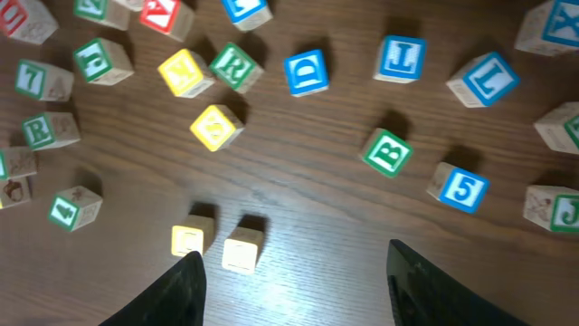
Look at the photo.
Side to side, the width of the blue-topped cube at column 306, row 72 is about 3.2 cm.
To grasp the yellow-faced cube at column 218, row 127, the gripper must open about 3.8 cm.
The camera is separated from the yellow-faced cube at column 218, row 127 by 25.3 cm.
